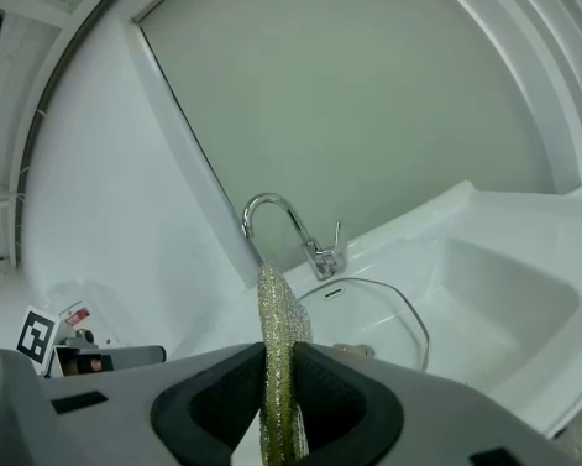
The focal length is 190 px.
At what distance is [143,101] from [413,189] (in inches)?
41.08

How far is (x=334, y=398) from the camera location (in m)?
0.062

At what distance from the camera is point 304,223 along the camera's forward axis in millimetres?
672

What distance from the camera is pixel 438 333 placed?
0.288 metres

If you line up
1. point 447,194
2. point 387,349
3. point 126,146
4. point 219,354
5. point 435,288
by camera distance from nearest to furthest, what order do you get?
point 219,354 < point 387,349 < point 435,288 < point 447,194 < point 126,146

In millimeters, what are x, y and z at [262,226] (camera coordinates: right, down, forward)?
(-106, -24, 694)

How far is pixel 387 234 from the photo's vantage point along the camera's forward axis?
0.491m

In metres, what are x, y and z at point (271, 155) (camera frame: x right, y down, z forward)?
(-0.069, -0.284, 0.655)

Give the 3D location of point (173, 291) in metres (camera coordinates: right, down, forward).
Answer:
(-0.459, 0.221, 0.628)

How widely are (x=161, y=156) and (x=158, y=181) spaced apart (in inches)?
3.39

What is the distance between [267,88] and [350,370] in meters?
0.829

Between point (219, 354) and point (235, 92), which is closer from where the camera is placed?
point (219, 354)

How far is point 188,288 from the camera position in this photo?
2.010 ft

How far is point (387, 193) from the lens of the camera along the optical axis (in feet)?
2.037

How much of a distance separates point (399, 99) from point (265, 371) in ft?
2.794

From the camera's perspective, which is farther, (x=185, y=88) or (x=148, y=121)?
(x=185, y=88)

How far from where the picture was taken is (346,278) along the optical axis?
0.421 metres

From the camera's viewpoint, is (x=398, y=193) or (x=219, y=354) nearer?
(x=219, y=354)

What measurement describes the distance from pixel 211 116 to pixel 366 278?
2.609ft

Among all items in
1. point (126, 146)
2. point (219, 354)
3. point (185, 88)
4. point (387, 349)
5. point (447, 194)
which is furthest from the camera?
point (185, 88)

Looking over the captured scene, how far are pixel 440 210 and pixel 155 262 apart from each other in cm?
98.9

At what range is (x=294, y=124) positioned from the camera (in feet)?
2.062

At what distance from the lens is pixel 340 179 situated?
2.089 ft
